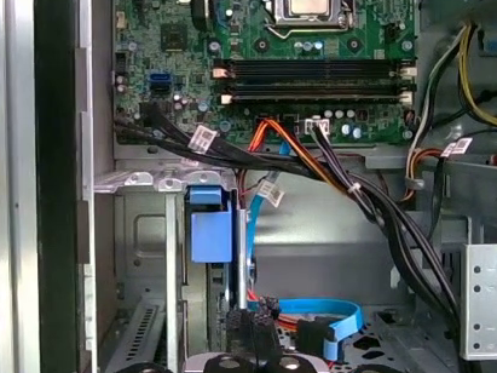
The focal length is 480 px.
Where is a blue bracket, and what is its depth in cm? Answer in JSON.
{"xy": [212, 224], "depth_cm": 25.0}
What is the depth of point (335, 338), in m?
0.200
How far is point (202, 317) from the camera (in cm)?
25.5
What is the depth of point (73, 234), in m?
0.233
